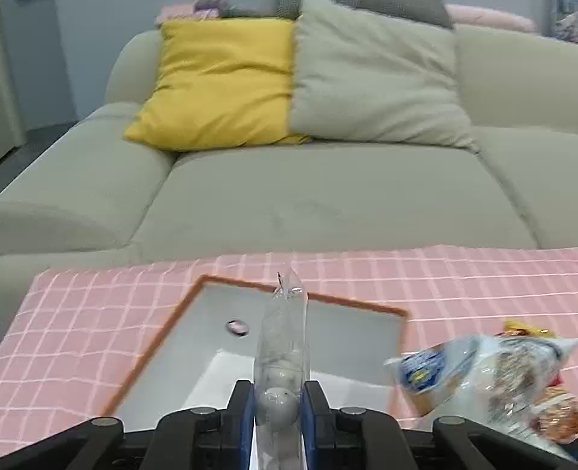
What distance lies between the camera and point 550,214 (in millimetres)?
779

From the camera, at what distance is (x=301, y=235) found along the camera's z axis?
0.730 metres

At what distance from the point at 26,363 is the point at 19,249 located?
0.332 metres

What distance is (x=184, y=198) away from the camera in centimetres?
86.8

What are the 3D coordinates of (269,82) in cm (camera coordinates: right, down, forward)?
(-4.4, -36.3, 102.9)

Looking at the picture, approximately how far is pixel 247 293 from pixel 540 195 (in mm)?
692

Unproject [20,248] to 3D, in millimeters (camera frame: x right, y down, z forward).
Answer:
(-507, 13, 746)

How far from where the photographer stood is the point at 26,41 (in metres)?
2.210

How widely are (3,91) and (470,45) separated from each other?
260.6cm

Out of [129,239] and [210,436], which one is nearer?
[210,436]

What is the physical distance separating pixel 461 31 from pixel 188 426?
4.528ft

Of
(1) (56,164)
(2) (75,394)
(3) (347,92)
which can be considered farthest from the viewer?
(3) (347,92)

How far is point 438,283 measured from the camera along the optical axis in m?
0.611

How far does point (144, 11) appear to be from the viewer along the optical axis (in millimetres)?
1309

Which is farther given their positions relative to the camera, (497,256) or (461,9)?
(461,9)

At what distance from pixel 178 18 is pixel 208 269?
0.846m

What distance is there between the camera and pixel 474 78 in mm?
1172

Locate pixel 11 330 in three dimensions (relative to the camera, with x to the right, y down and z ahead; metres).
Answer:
(-0.405, 0.129, 0.558)

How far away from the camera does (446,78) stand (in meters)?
1.068

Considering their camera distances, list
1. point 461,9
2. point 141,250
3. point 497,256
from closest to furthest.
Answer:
1. point 497,256
2. point 141,250
3. point 461,9

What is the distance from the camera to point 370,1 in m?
1.117

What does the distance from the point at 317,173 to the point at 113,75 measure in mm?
760

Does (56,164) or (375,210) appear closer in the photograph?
(375,210)
